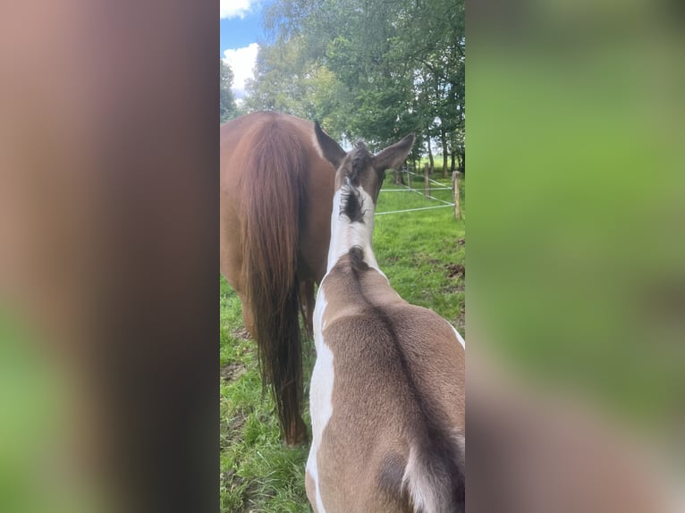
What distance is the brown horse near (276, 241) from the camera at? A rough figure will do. 214 centimetres
